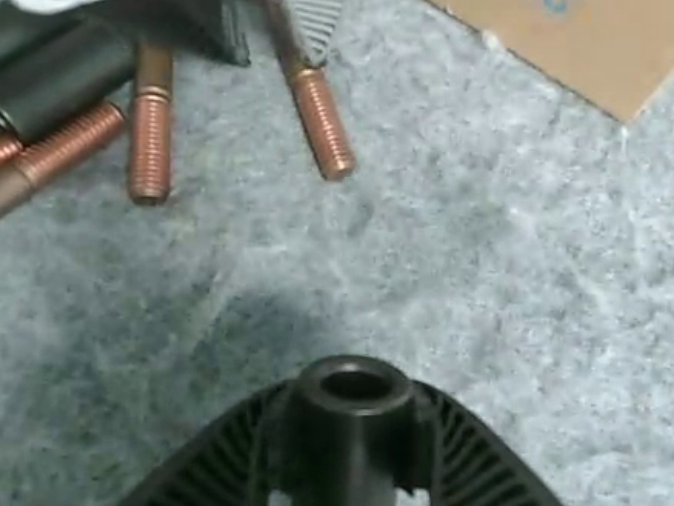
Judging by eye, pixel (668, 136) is 0.206 m from the camera.
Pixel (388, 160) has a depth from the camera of 0.191 m.
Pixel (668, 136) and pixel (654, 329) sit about 0.065 m from each other.
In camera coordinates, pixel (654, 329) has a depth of 0.177 m.
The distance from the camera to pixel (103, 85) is 0.183 m.
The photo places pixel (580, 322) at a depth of 0.176 m.
